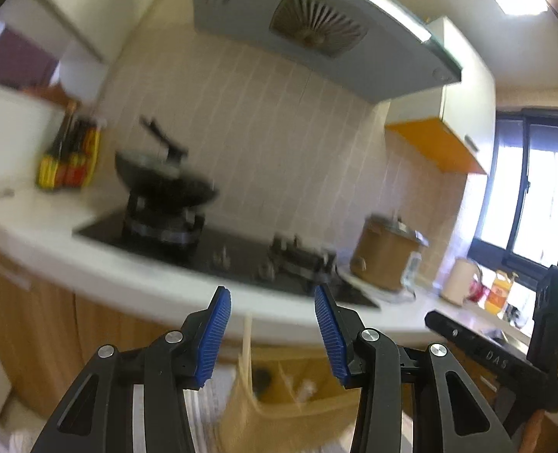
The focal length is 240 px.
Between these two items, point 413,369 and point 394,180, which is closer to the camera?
point 413,369

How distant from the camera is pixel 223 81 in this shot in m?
0.77

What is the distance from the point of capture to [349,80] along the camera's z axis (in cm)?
83.8

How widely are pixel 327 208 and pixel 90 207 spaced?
0.88 m

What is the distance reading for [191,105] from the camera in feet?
2.50

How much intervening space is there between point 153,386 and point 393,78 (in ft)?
3.29

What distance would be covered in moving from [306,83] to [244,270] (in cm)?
79.9

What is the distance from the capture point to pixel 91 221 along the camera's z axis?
40.1 centimetres

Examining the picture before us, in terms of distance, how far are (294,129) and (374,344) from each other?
3.025ft

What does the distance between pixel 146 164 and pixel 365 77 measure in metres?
0.86

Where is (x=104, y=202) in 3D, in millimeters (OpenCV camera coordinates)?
(-541, -80, 589)

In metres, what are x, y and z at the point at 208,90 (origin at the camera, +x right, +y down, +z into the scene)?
(-0.266, -0.519, 0.764)

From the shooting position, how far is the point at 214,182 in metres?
0.85

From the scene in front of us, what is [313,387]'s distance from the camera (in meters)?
0.25

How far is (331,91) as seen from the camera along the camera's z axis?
88.7cm

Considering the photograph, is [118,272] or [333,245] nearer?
[118,272]

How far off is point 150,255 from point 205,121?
599 millimetres

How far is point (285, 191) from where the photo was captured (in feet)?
3.07

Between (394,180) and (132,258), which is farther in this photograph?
(394,180)

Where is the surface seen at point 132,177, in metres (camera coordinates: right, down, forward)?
(-0.322, -0.111, 0.440)

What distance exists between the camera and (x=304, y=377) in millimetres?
238

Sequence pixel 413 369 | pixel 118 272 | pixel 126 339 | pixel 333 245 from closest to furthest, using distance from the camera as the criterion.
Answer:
1. pixel 413 369
2. pixel 118 272
3. pixel 126 339
4. pixel 333 245

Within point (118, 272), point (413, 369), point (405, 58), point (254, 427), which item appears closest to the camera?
point (413, 369)
